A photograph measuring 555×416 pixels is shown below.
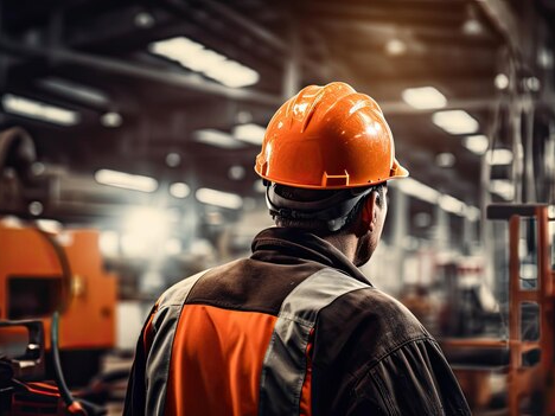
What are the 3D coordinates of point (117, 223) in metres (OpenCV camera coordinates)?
(-3.53, 0.34, 17.10)

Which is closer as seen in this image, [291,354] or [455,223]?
[291,354]

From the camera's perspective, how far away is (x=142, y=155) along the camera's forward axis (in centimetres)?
1420

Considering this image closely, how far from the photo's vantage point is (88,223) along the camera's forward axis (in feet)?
53.8

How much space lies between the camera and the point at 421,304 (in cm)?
1602

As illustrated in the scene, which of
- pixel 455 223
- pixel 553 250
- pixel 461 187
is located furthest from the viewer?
pixel 455 223

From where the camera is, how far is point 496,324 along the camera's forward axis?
13.3 m

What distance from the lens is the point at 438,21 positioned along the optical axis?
330 inches

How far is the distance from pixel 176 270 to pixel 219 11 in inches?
234

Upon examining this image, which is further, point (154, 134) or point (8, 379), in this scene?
point (154, 134)

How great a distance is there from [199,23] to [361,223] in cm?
694

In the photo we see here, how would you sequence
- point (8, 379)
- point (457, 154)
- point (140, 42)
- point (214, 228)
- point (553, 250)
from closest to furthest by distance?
point (8, 379) → point (553, 250) → point (140, 42) → point (214, 228) → point (457, 154)

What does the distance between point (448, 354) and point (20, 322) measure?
12.9 feet

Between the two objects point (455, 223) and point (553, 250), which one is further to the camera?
point (455, 223)

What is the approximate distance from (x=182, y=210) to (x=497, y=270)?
9035mm

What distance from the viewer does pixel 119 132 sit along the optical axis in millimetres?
14134

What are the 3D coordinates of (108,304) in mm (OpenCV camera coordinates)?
(-1377, 783, 6292)

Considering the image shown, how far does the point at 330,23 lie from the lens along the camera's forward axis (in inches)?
391

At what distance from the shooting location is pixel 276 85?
1186 centimetres

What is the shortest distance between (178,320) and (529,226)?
2.08 metres

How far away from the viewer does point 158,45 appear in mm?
10336

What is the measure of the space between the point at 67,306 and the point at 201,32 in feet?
17.2

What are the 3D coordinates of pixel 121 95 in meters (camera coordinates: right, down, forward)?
(-2.64, -1.91, 13.06)
